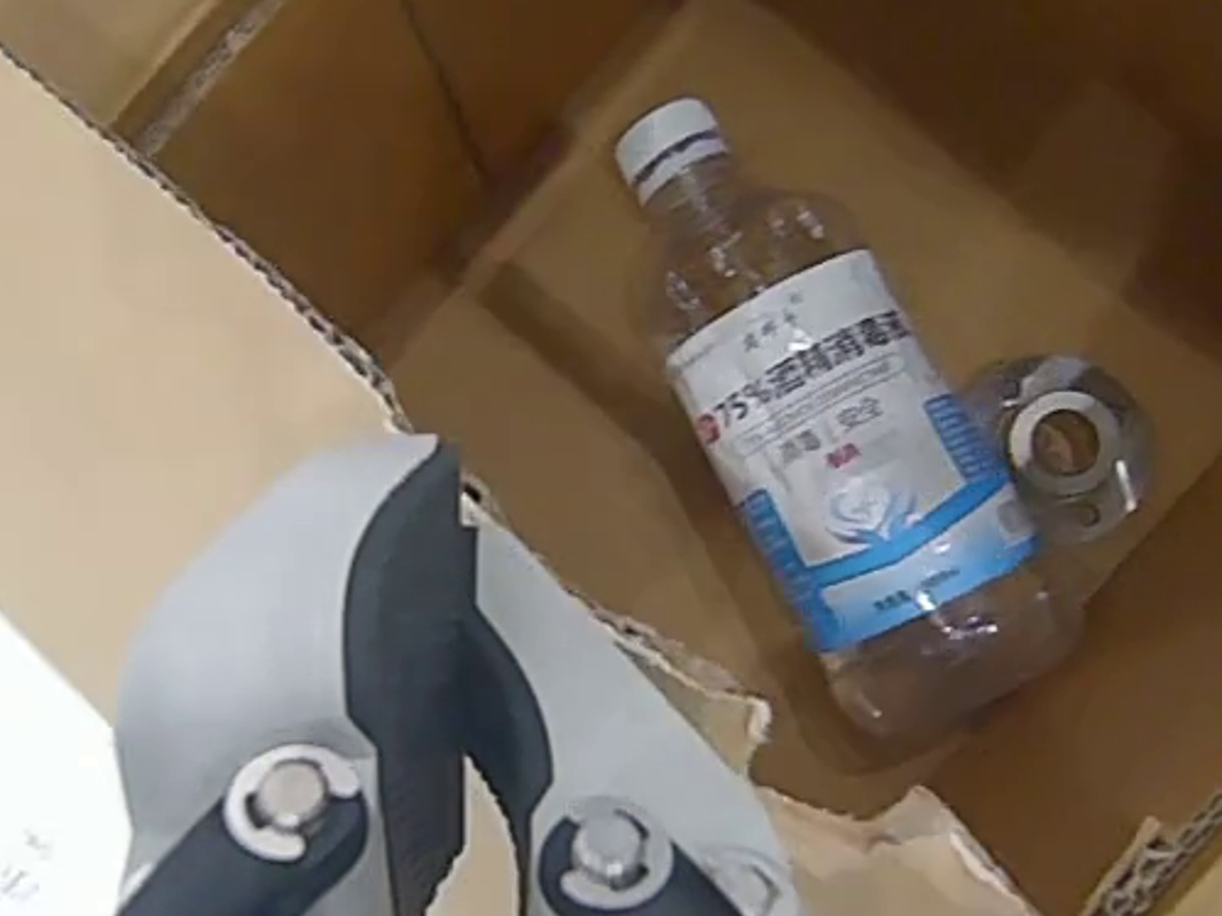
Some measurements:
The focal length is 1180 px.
### What's the actual width across the bottle located at (x=895, y=535)?
About 59 mm.

### Give me a length estimate for the bottle located at (x=895, y=535).
About 181 mm.

### Tell me the distance from the viewpoint to the bottle located at (x=895, y=535).
About 287 mm.

